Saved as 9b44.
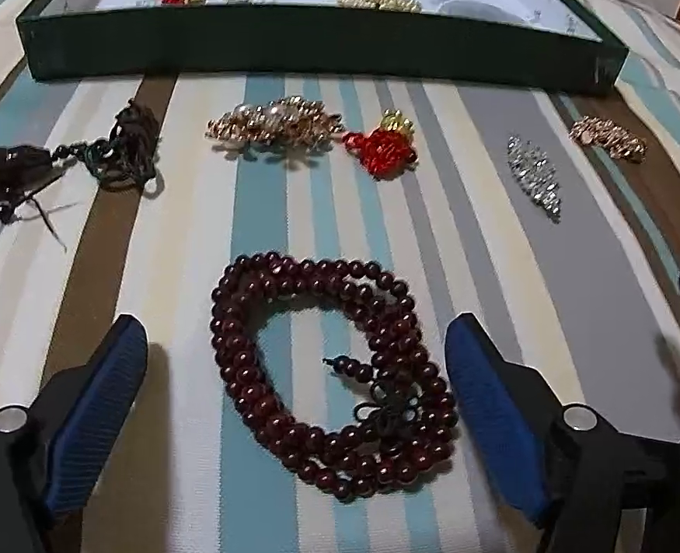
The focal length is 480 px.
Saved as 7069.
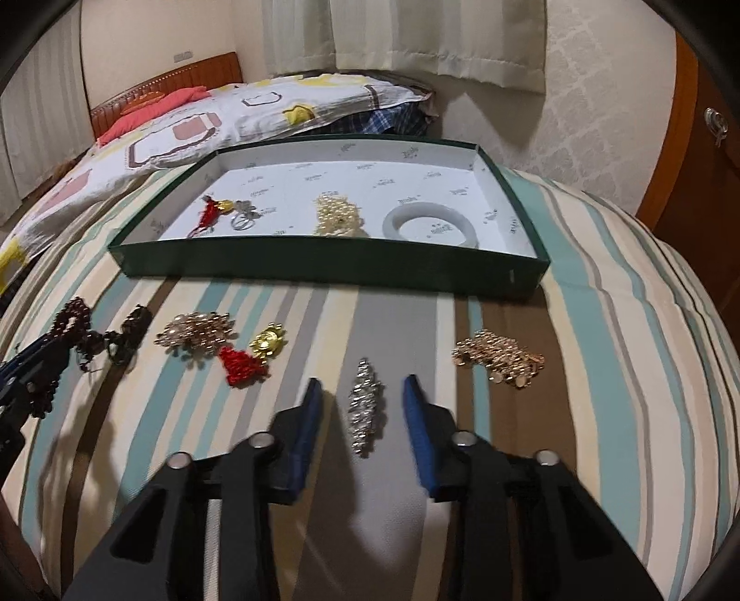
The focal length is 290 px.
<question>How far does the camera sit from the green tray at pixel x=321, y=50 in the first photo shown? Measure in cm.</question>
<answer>roughly 20.2 cm</answer>
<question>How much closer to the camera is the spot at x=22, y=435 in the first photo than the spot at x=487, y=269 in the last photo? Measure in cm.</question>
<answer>7.9 cm</answer>
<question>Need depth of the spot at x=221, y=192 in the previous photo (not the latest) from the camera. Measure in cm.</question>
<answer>roughly 16.0 cm</answer>
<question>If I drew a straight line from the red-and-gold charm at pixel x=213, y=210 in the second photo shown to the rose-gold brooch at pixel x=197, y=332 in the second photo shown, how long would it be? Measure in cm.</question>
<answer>roughly 14.6 cm</answer>
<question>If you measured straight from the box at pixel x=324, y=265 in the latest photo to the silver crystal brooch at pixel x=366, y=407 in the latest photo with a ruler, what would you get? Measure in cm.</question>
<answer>roughly 8.2 cm</answer>
